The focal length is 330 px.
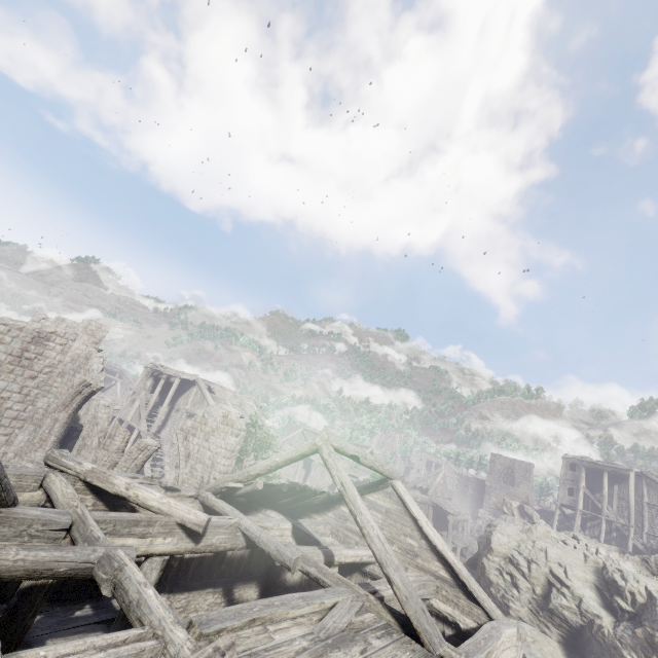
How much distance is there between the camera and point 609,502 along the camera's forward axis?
36.7 meters

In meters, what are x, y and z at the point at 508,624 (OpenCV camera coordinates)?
(4.93, 8.12, 9.04)

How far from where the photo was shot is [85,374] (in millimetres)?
19859

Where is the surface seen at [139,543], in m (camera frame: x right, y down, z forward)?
(-4.42, 5.00, 7.67)

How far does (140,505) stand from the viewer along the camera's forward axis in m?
8.50

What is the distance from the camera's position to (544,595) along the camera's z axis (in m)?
16.1

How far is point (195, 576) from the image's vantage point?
11664 millimetres

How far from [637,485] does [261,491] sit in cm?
4388

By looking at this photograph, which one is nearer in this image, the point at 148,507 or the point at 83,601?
the point at 148,507

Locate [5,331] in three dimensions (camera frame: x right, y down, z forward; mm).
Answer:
(-18428, 146, 18750)

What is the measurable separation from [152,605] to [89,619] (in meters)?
6.03

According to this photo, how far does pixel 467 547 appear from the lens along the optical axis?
36688 mm

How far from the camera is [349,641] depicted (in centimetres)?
557

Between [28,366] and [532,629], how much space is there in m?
30.4

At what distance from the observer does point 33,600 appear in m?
6.21

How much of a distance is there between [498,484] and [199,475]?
53.4 m

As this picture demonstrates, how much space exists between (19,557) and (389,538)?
10777mm

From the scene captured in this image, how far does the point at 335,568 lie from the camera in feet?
33.9

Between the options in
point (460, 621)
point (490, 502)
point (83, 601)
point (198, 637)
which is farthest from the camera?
point (490, 502)

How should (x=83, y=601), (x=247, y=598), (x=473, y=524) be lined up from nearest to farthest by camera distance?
(x=83, y=601) → (x=247, y=598) → (x=473, y=524)

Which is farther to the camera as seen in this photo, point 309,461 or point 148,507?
point 309,461

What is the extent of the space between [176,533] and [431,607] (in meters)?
8.12

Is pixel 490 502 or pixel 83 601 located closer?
pixel 83 601
